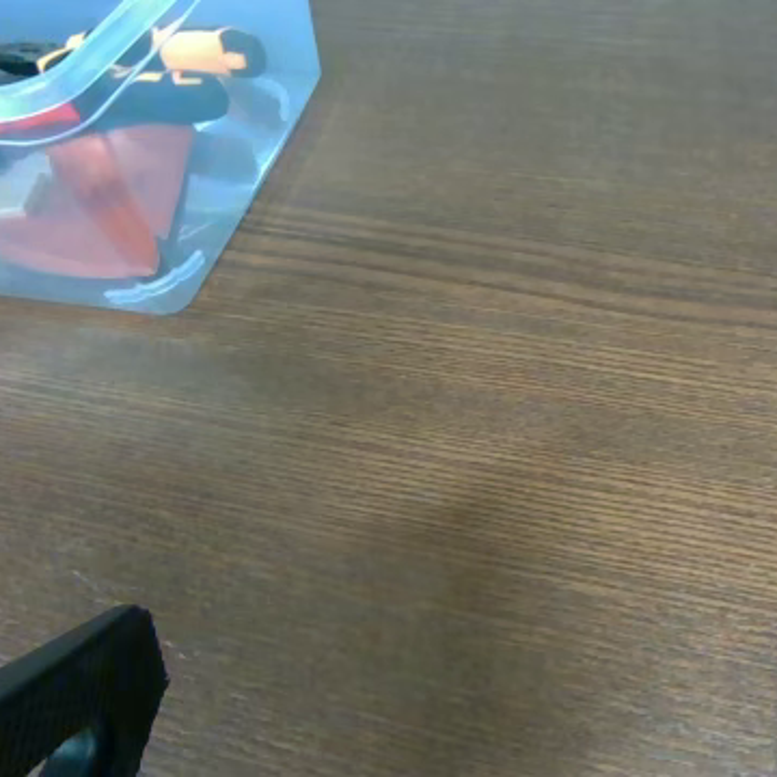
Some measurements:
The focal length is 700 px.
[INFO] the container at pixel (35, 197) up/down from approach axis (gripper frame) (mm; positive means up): 27
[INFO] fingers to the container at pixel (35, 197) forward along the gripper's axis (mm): 197
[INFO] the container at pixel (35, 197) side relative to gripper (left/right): left
